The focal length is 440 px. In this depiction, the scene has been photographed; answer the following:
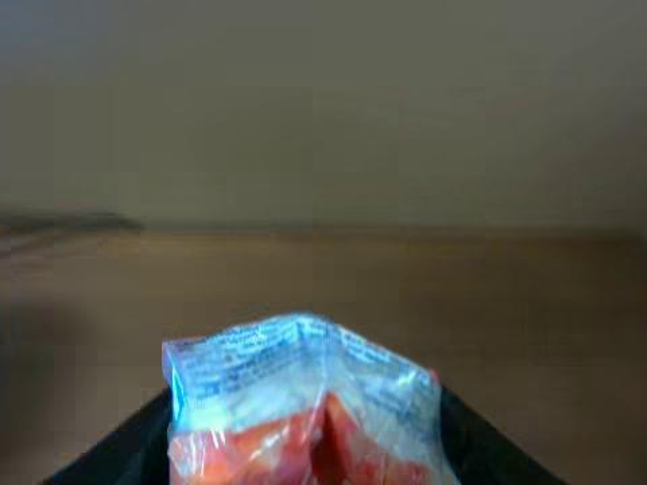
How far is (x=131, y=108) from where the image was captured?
21.8 centimetres

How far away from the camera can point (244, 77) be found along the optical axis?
21.9 cm

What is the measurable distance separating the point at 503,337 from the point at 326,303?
177 millimetres

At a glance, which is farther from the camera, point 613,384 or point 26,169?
point 613,384

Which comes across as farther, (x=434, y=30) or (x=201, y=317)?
(x=201, y=317)

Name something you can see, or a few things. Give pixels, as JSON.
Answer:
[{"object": "clear packet", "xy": [301, 396]}]

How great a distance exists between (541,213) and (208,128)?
0.353 meters

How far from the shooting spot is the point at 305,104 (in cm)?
24.4

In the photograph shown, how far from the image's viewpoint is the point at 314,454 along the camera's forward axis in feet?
0.226

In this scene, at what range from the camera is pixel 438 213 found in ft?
1.298

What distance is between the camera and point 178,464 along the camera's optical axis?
0.221 ft

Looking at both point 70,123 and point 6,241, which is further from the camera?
point 6,241

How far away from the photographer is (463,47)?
0.774ft

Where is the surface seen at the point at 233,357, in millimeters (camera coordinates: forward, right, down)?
(78, -16, 21)

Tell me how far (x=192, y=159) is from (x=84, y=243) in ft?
0.333

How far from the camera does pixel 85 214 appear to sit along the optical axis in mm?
283

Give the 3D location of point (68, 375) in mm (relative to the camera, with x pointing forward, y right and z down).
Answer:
(247, -148, 77)

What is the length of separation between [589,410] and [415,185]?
0.872 ft
